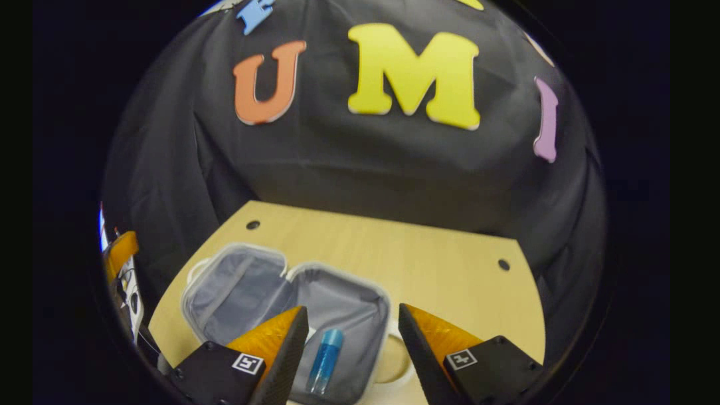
Question: Checking: how far is the surface at (x=347, y=147) from my camera right now? In meters, please. Tell me briefly.
Answer: I'd say 0.535 m.

Question: Do you think the surface at (x=196, y=106) or the surface at (x=507, y=110) is closer to the camera? Tell me briefly.
Answer: That would be the surface at (x=196, y=106).

Question: What's the as-the-crow-flies distance from the surface at (x=491, y=156) to the surface at (x=446, y=264)? In meters, please. Tell me briefly.
Answer: Around 0.357 m.

